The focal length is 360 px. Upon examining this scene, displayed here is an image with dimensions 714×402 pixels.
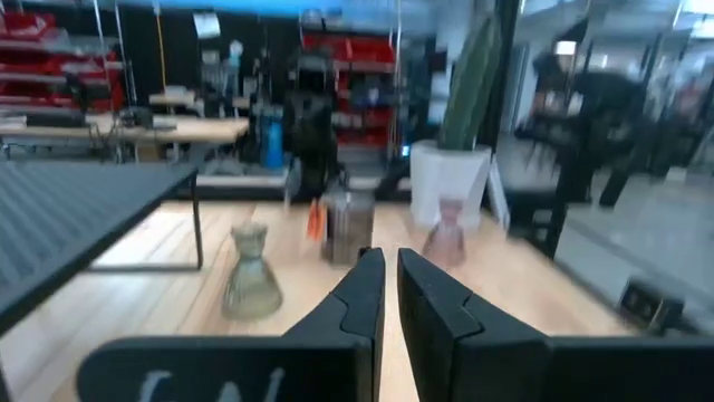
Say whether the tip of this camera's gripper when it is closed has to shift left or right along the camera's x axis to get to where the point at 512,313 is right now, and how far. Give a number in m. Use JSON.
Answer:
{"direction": "right", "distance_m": 0.170}

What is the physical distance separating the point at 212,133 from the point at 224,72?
2.92 m

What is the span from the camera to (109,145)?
77.46 inches

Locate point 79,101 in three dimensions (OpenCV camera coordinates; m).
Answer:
(-1.873, -0.691, 2.388)

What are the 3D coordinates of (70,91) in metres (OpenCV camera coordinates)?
(-1.920, -0.753, 2.372)

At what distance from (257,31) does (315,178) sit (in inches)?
174.30

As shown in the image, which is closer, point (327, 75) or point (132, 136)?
point (327, 75)

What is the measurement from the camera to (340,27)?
4.63 metres

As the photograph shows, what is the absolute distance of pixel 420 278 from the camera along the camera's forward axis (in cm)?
8.3

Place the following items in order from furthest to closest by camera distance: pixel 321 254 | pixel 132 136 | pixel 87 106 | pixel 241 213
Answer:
pixel 87 106 → pixel 132 136 → pixel 241 213 → pixel 321 254

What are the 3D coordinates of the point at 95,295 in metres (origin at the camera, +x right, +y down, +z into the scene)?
(-0.308, 0.106, 0.416)

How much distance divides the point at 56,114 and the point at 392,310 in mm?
2366

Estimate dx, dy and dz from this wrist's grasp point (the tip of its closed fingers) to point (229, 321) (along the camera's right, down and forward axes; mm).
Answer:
(-150, 105, 274)

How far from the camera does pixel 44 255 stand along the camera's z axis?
22.4 cm

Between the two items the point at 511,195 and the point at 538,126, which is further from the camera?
the point at 538,126

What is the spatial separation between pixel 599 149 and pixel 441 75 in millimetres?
4146

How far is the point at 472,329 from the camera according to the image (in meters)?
0.06

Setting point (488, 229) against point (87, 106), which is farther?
point (87, 106)

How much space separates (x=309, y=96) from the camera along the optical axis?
560mm

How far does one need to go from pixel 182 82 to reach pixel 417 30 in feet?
10.03

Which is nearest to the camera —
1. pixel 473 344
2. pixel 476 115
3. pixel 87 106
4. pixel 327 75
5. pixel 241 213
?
pixel 473 344

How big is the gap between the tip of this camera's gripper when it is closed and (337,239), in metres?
0.39

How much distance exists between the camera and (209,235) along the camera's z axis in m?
0.59

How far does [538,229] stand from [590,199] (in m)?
0.14

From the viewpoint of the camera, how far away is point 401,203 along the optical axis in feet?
2.59

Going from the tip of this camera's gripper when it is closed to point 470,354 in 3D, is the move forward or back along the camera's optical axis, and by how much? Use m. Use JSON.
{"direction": "back", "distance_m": 0.054}

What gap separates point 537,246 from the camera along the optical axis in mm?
616
